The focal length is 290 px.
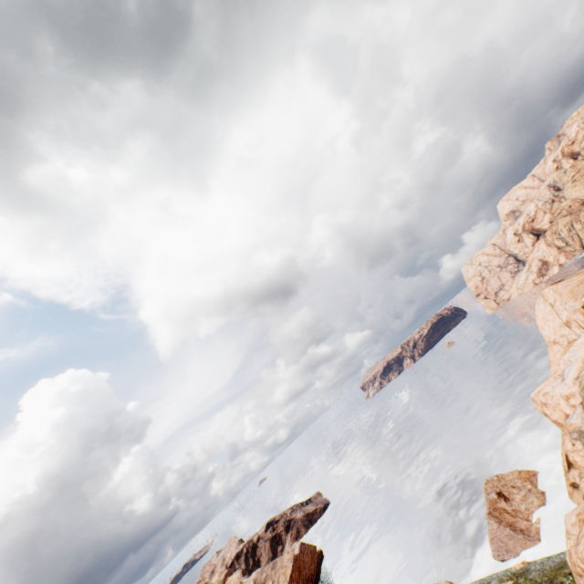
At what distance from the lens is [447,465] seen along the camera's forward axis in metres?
62.7

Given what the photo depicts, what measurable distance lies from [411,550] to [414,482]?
19944 mm

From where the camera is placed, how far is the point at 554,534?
33531 mm

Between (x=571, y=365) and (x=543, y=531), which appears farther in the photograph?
(x=543, y=531)

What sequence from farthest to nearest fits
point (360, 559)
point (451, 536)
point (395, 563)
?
point (360, 559) > point (395, 563) > point (451, 536)

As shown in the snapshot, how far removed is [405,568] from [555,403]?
159ft

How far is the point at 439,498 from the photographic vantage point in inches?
2178

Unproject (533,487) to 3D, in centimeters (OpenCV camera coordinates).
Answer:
(3373, 2736, 4081)

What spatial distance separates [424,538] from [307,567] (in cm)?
2902

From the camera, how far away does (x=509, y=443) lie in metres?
53.0

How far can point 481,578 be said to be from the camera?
35.6 meters

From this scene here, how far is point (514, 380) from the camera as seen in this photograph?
7188cm

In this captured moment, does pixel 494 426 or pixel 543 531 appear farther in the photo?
pixel 494 426

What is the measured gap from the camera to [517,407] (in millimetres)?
61000

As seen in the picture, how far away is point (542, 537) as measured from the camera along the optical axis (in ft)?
113

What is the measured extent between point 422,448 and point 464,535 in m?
38.3

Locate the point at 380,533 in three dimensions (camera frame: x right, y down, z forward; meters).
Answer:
(18.42, 49.98, 60.47)

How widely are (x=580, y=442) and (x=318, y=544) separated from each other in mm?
89405

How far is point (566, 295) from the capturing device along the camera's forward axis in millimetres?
31016

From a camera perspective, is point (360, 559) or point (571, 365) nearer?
point (571, 365)

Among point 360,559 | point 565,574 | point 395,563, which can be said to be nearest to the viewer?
point 565,574

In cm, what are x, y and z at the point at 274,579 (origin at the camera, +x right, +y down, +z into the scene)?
(-387, 6258, 6347)

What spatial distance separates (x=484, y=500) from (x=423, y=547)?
40.9 ft
